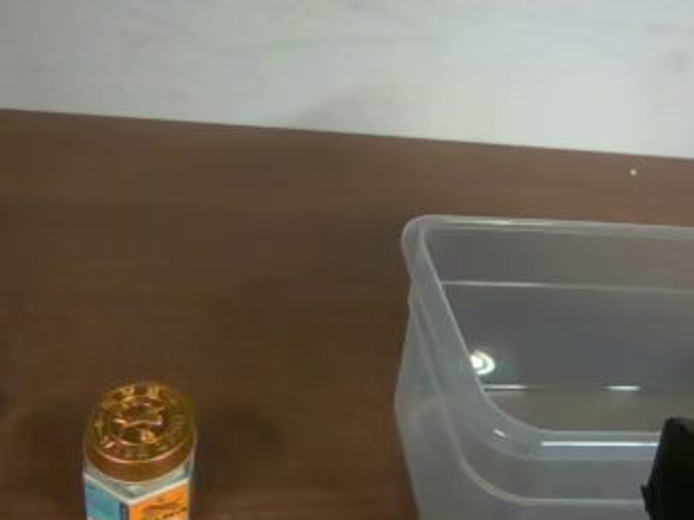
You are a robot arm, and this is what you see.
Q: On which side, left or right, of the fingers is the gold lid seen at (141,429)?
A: left
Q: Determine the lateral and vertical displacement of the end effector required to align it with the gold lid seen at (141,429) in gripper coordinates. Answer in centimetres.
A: 6.5 to the left and 10.4 down
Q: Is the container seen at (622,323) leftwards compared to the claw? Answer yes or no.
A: No.
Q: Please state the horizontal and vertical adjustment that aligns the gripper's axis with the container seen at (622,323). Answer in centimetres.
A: 15.0 to the right and 13.0 down
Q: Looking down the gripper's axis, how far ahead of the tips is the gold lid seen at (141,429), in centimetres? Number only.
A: 11.5
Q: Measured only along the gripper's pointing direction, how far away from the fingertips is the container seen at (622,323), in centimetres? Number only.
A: 21.8
